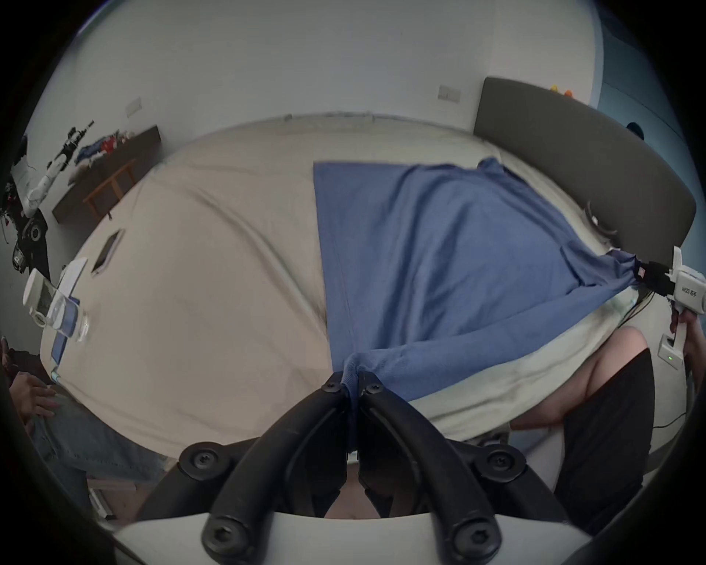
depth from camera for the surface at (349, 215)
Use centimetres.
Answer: 29.5 centimetres.
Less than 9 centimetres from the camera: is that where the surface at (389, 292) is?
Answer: No.
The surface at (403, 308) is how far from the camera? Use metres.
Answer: 0.208 metres.
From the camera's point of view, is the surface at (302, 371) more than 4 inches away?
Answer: Yes.
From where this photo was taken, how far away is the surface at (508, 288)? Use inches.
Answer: 8.8 inches.
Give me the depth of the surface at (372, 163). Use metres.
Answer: 0.423 metres.
